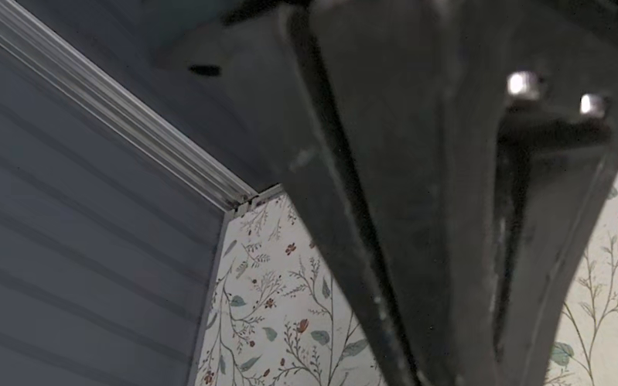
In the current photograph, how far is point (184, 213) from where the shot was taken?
821mm

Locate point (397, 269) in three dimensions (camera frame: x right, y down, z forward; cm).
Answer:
(1.3, 1.0, 7.3)

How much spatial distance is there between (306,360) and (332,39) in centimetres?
52.4

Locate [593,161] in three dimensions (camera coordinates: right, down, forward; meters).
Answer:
(0.051, -0.006, 0.086)

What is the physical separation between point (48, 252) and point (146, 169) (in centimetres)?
18.6

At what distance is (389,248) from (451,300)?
0.036 ft

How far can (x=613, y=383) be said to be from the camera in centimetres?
32.7

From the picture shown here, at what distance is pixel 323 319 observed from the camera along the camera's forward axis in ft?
1.88

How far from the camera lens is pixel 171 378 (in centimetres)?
70.0

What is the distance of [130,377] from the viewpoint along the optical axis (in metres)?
0.66

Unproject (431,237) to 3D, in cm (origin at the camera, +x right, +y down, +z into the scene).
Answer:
(1.6, 0.6, 6.7)

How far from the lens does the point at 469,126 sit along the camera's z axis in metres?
0.06

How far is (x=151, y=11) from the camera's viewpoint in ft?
0.34

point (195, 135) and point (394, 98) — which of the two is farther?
point (195, 135)

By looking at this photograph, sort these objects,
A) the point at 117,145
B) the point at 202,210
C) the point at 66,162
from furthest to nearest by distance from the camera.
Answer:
the point at 202,210
the point at 117,145
the point at 66,162

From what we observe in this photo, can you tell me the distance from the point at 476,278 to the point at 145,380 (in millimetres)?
671

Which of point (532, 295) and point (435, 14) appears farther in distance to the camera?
point (532, 295)

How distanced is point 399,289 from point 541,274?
0.103ft

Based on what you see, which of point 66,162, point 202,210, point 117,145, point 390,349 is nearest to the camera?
point 390,349

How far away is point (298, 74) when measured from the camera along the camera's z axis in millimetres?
75

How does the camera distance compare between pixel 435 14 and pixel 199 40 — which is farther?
pixel 199 40

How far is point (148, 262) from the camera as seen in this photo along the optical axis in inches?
29.20
